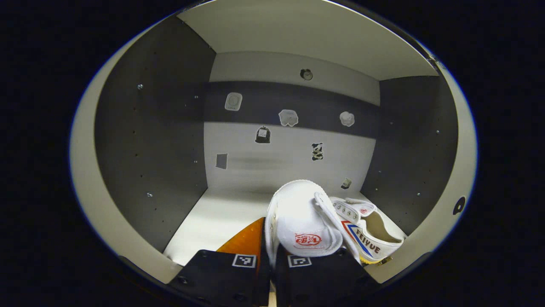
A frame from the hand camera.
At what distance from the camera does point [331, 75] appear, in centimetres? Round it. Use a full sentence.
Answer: From the viewpoint of this photo, point [331, 75] is 28 centimetres away.
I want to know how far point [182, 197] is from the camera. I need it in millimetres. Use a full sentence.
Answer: The depth of point [182, 197] is 220 millimetres.
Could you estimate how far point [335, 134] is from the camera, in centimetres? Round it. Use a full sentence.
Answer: Seen from the camera, point [335, 134] lies at a depth of 32 centimetres.
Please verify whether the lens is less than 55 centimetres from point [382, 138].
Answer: yes
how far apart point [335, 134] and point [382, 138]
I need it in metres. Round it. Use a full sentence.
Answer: The real-world distance between point [335, 134] and point [382, 138] is approximately 0.16 metres.
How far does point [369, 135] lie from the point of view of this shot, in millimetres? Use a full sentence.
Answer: Measured from the camera, point [369, 135] is 328 millimetres away.
